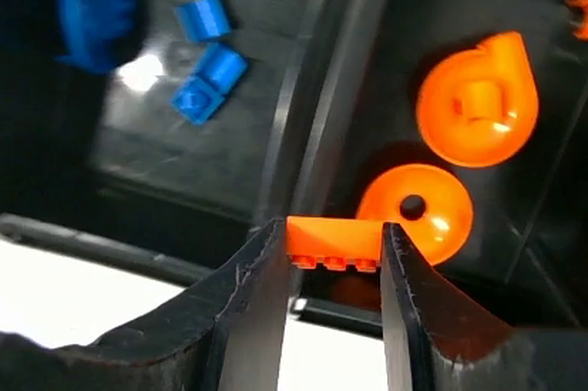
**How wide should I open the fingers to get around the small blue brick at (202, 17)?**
My estimate is 2 cm.

